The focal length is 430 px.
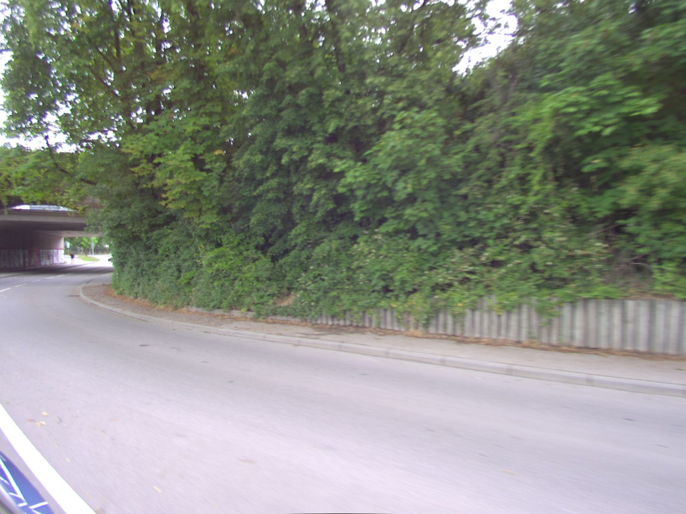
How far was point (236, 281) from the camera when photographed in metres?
11.9

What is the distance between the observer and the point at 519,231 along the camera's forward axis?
7.78 m

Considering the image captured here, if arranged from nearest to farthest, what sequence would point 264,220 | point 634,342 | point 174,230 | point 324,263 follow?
point 634,342, point 324,263, point 264,220, point 174,230

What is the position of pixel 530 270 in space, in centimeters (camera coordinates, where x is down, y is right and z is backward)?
(22, 330, -754)

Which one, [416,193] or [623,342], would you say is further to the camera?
[416,193]

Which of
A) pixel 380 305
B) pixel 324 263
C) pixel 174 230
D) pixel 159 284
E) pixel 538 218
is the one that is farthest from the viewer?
pixel 174 230

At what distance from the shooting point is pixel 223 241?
12.5 meters

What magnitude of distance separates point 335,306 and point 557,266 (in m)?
4.61

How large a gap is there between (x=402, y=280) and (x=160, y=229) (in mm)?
10269

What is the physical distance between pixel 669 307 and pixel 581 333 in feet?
4.06

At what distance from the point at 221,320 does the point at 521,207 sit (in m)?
7.83

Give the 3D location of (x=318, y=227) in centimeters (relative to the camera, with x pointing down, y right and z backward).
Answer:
(-70, -61, -1056)

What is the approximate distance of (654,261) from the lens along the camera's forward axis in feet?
24.5

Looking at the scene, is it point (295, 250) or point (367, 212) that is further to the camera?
point (295, 250)

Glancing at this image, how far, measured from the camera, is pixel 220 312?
11.8 m

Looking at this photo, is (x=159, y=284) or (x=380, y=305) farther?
(x=159, y=284)

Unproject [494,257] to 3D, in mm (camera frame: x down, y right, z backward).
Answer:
(4, 2788, -7872)

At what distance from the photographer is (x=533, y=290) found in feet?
24.6

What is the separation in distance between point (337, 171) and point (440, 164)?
2.91 m

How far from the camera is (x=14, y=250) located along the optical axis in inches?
1933

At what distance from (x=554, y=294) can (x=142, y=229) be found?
13.0 meters

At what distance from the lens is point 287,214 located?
11.1m

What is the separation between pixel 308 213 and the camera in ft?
35.0
